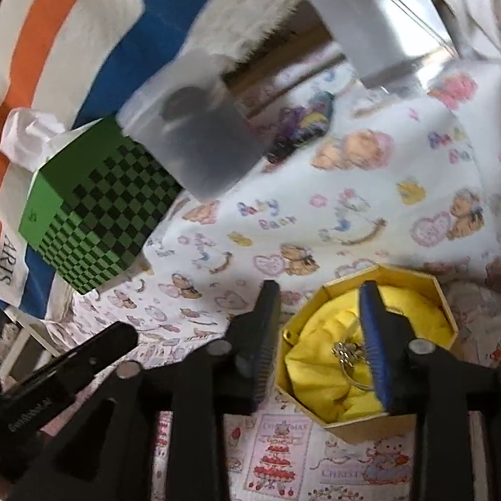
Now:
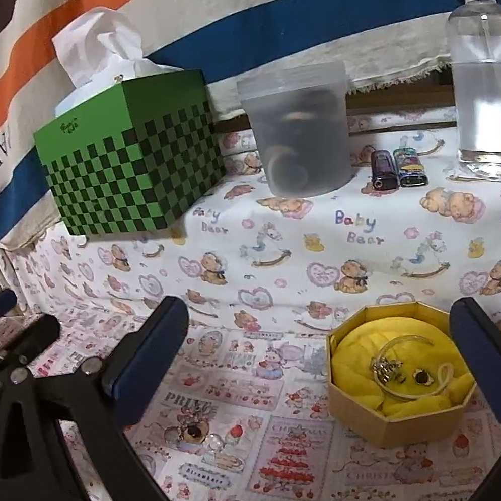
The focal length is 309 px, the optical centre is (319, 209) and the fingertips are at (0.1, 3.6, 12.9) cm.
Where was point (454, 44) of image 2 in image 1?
out of view
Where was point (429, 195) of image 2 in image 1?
[321, 151]
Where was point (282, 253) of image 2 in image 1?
[224, 256]
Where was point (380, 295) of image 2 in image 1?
[337, 268]
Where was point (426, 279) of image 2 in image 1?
[369, 242]
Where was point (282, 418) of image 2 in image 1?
[271, 415]
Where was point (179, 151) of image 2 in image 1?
[117, 196]
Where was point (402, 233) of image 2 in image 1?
[308, 205]
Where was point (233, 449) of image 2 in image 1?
[234, 451]
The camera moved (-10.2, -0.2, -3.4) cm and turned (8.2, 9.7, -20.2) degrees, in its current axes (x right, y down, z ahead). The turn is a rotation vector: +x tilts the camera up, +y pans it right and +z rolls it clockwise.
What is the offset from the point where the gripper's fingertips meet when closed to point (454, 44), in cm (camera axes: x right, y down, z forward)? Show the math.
Match in image 1: out of view, so can't triangulate
Depth ≈ 21.5 cm
Right of the camera ≈ 11.4 cm
Down from the camera ≈ -13.9 cm
From the fingertips = (right, down, depth) − fingertips = (11.4, -13.9, 21.5) − (0.1, 3.6, 12.9) = (11.3, -17.5, 8.6) cm
Between the fingers? no
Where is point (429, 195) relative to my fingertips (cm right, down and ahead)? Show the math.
Match in image 1: (321, 151)
Lens distortion: small
Without the rotation = (321, 151) rotated by (-8.2, -9.7, 20.2) degrees = (282, 190)
Disparity in x = 282 − 429 = -147 px
Pixels from centre = 282 − 319 = -37 px
Depth = (focal length × move right − pixels from centre × move ahead) ÷ disparity = (309 × (-10.2) − (-37) × (-3.4)) ÷ (-147) = (-3151.8 − 125.8) ÷ (-147) = -3277.6 ÷ (-147) = 22.3 cm
Right of the camera ≈ 8.3 cm
Down from the camera ≈ -1.0 cm
From the fingertips = (right, down, depth) − fingertips = (8.3, -1.0, 22.3) − (0.1, 3.6, 12.9) = (8.2, -4.6, 9.4) cm
Between the fingers? no
